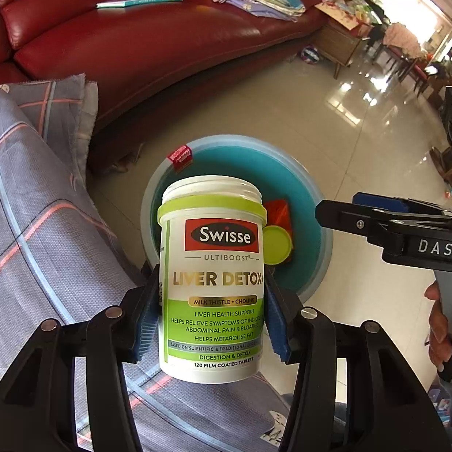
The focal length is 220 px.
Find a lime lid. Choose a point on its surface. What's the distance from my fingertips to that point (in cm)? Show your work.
Where the fingertips would meet: pixel (208, 273), depth ≈ 13.1 cm
Lime lid: pixel (278, 245), depth ≈ 28.0 cm
Forward = object depth - fingertip depth = 28.0 - 13.1 = 14.9 cm
Right of the fingertips ≈ 9.0 cm
Down from the fingertips ≈ 0.5 cm
Distance = √(forward² + right² + down²) = √(14.9² + 9.0² + 0.5²) = 17.4 cm
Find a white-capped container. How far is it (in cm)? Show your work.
Location: (211, 219)
Edges: (159, 279), (263, 279)
Size in pixels = 263 - 159 = 104 px
Actual size ≈ 4.5 cm
Depth = focal length · actual size / size in pixels = 220 · 4.5 / 104 = 9.5 cm
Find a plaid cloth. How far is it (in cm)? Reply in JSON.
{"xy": [19, 248], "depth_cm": 14.3}
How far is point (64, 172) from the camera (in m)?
0.240
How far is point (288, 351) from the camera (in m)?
0.064
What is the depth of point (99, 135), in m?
0.458
